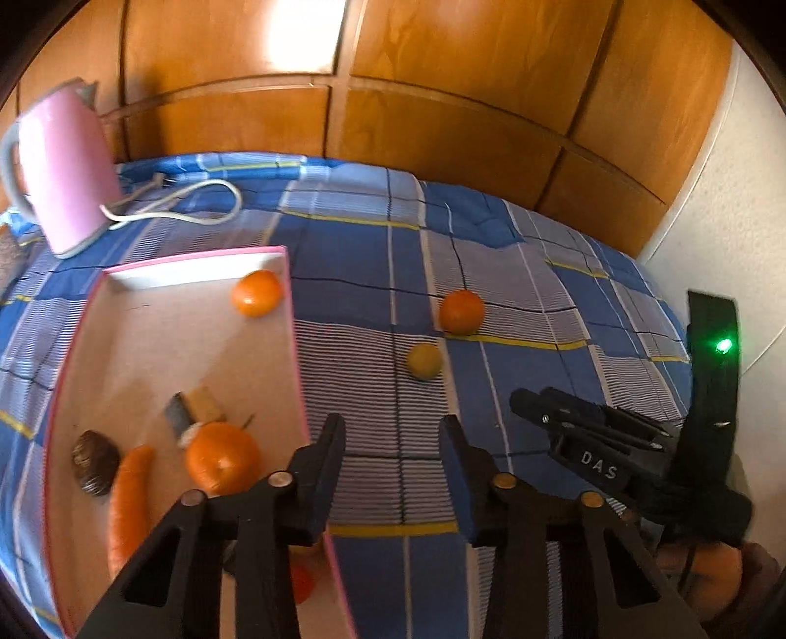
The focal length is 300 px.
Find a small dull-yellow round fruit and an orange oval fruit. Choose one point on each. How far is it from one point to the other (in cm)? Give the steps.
Small dull-yellow round fruit: at (424, 358), depth ≈ 21.4 cm
Orange oval fruit: at (258, 294), depth ≈ 20.6 cm
Gap in the image plane ≈ 13.0 cm
Depth gap = 21.4 - 20.6 = 0.8 cm
Total distance = sqrt(gap in the image plane^2 + depth gap^2) = sqrt(13.0^2 + 0.8^2) = 13.0 cm
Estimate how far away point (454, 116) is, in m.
0.357
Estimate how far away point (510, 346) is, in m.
0.265
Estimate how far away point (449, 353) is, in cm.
24.5
